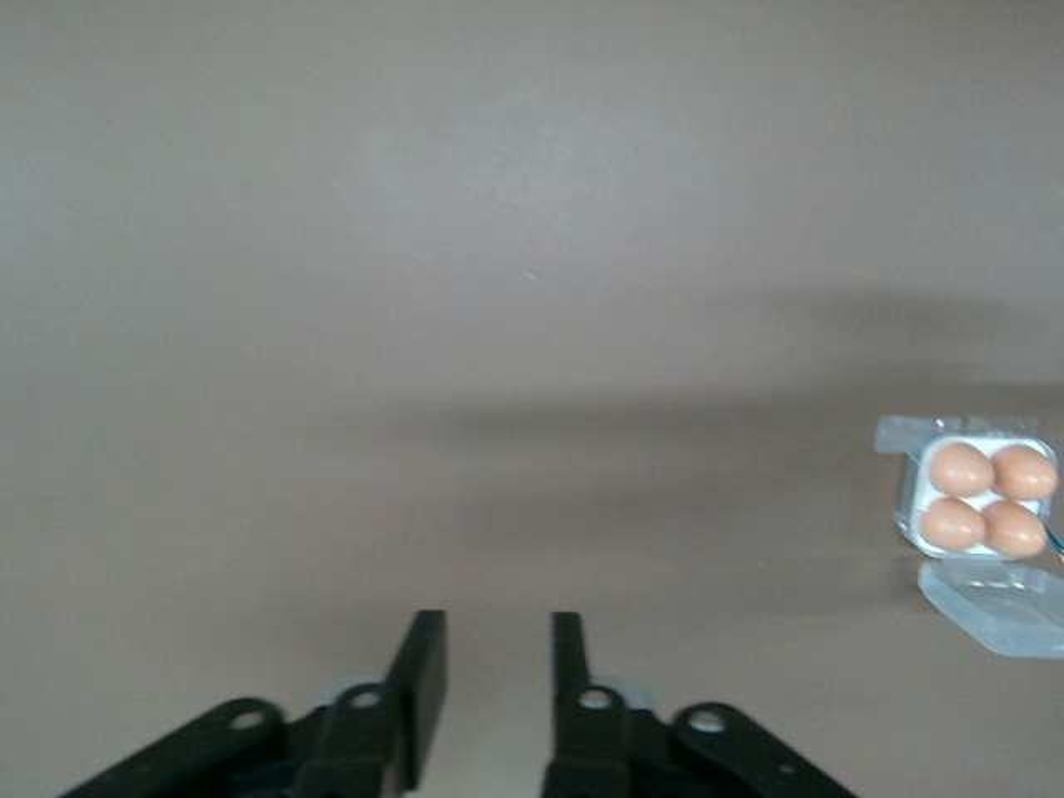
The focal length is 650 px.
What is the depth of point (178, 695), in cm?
57.9
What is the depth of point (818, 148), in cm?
48.2
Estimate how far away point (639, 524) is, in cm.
54.2
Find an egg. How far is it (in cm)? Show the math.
Location: (961, 472)
Edges: (961, 443), (961, 496)
Size in the image = 496 − 443 = 53 px
Physical size ≈ 4.1 cm
Depth = focal length × physical size ÷ size in the image = 650 × 4.1 ÷ 53 = 50.3 cm
